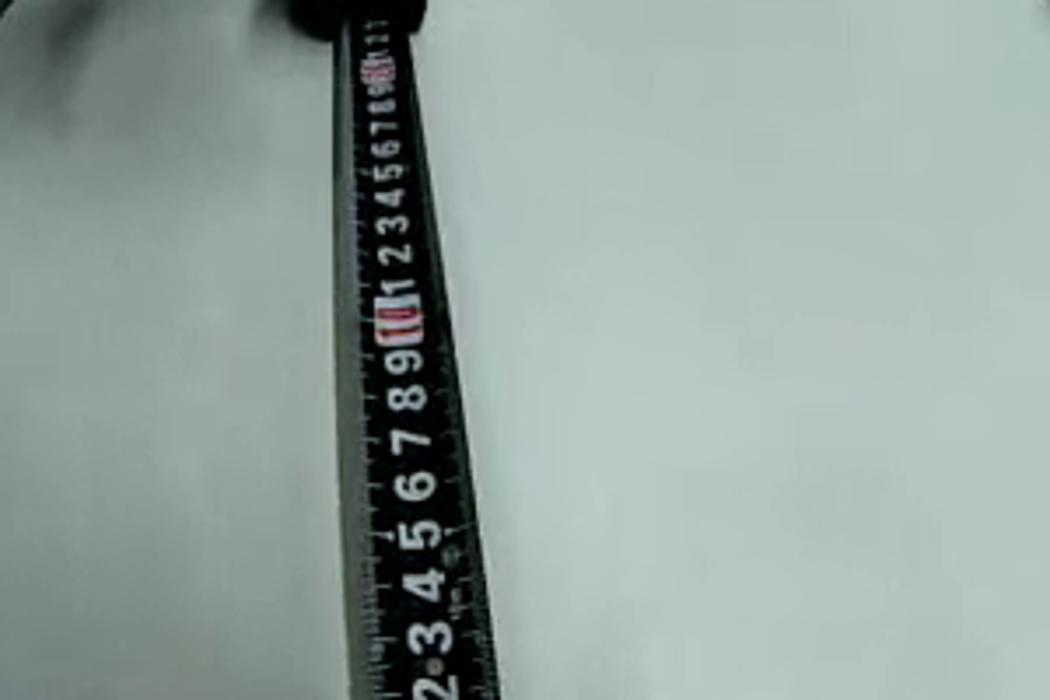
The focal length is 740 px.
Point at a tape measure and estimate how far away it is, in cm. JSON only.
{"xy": [425, 666], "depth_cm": 12.0}
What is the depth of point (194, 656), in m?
0.133
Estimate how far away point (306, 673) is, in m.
0.131
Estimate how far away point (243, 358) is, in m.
0.164
